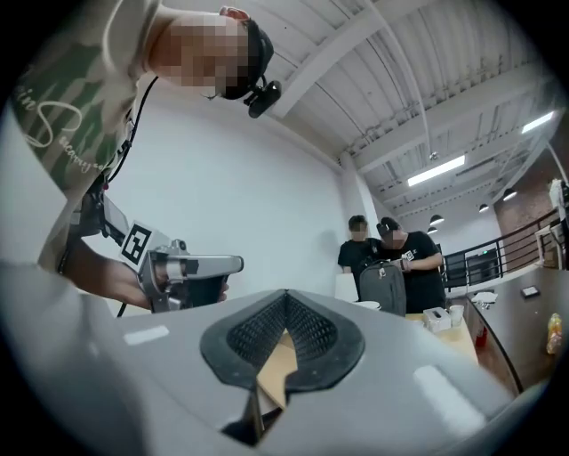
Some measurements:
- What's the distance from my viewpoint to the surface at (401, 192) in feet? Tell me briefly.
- Roughly 9.4 feet from the viewpoint.
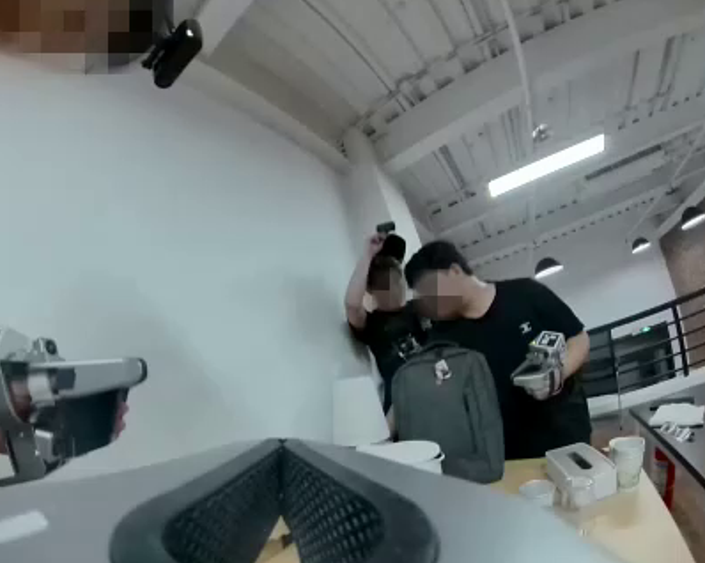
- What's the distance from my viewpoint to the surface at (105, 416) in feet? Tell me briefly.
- Roughly 0.5 feet from the viewpoint.
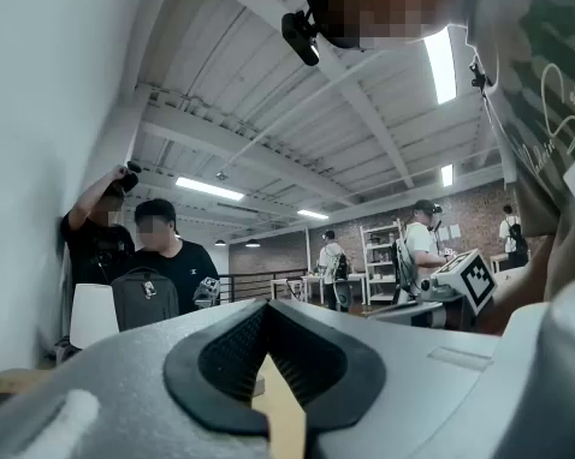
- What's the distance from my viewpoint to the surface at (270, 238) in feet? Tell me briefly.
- Roughly 17.1 feet from the viewpoint.
